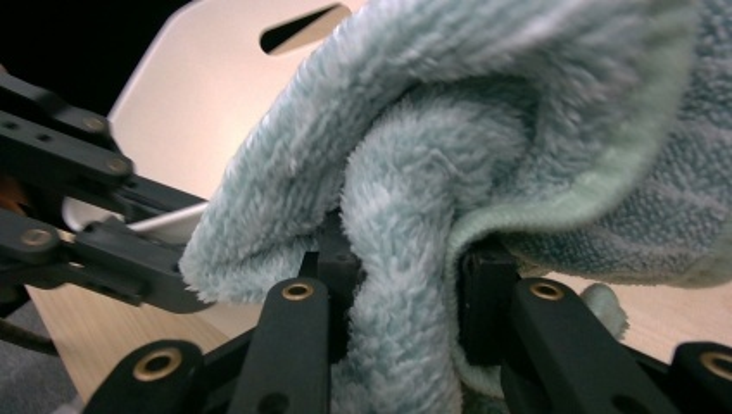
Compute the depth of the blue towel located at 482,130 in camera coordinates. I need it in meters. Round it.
around 0.07 m
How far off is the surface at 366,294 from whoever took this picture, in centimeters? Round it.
around 7 cm
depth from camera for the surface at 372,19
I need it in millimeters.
around 61 mm
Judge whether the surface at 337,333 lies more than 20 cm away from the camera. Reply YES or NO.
NO
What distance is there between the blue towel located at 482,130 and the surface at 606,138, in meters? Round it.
around 0.03 m
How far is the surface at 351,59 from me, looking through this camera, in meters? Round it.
around 0.06 m
